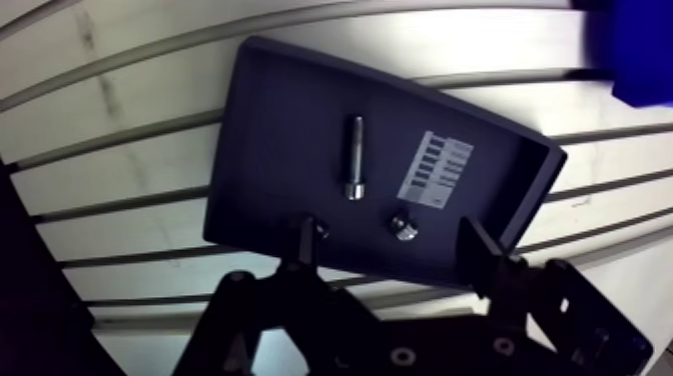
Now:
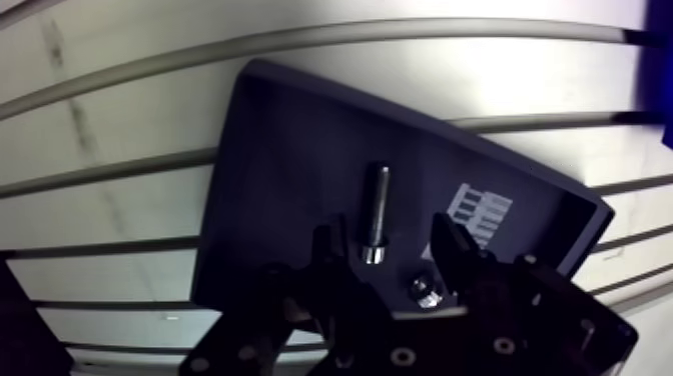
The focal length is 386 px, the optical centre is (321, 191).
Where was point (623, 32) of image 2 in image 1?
[569, 0]
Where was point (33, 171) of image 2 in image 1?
[65, 139]
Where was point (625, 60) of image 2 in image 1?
[570, 24]
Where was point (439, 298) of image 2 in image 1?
[414, 232]
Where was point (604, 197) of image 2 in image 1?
[563, 146]
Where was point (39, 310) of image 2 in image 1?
[64, 271]
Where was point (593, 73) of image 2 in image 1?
[540, 36]
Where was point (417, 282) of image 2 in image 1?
[395, 220]
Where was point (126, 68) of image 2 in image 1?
[148, 47]
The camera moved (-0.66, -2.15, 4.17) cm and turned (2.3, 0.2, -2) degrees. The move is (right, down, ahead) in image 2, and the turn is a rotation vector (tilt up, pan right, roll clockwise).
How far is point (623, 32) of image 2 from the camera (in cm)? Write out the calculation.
Match in image 1: (569, 0)
Lens distortion: too large to triangulate
Depth by eye ≈ 15.9 cm
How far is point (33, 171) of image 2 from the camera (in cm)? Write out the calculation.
Match in image 1: (65, 139)
Lens distortion: too large to triangulate
Depth by eye ≈ 18.2 cm
